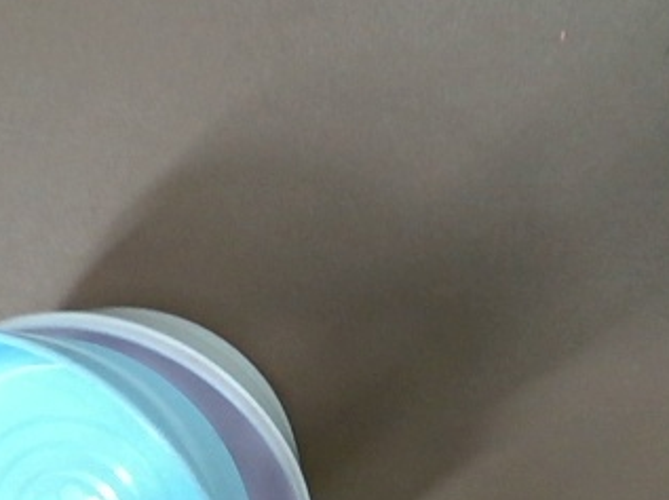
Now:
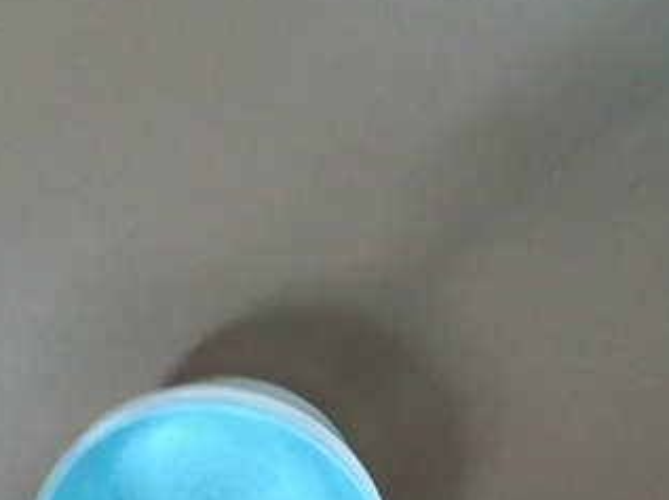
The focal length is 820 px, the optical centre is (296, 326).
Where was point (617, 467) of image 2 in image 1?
[624, 445]
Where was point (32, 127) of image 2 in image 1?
out of view
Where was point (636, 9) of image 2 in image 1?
out of view
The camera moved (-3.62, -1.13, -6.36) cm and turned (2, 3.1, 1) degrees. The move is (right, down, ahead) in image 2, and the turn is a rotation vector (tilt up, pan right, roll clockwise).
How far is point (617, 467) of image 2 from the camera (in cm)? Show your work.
Match in image 1: (624, 445)
Lens distortion: small
With the camera's turn undone = (624, 445) rotated by (-2, -3.1, -1) degrees = (577, 466)
Parallax in x = 577 - 617 = -40 px
Pixels from centre = 577 - 296 = 281 px
Depth = (focal length * move right - pixels from centre * move ahead) / parallax = (820 * (-3.62) - 281 * (-6.36)) / (-40) = (-2968.4 - (-1787.16)) / (-40) = -1181.24 / (-40) = 29.5 cm
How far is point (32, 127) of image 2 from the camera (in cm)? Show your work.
Match in image 1: out of view, so can't triangulate
Depth ~ 28.4 cm
